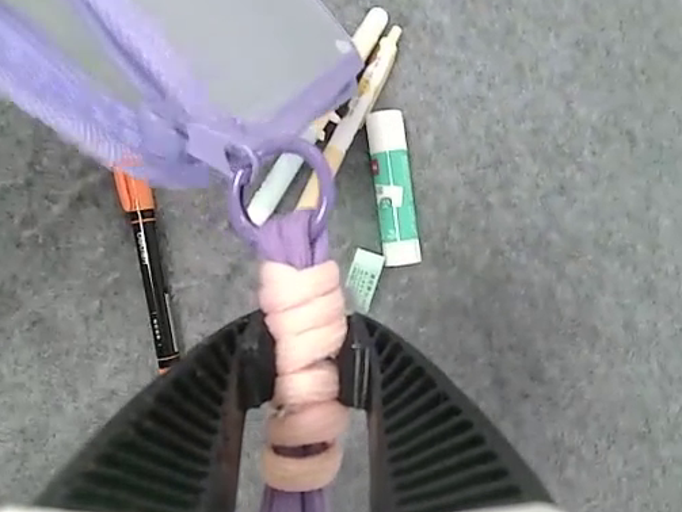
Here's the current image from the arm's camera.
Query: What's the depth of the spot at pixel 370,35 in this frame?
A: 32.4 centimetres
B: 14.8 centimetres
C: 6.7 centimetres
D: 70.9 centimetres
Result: A: 32.4 centimetres
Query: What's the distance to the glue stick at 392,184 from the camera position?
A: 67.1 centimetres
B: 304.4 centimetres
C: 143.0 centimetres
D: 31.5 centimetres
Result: D: 31.5 centimetres
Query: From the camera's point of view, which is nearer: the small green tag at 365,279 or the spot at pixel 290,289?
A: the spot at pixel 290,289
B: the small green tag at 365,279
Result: A: the spot at pixel 290,289
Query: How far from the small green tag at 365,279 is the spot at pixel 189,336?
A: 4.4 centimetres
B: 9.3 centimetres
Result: B: 9.3 centimetres
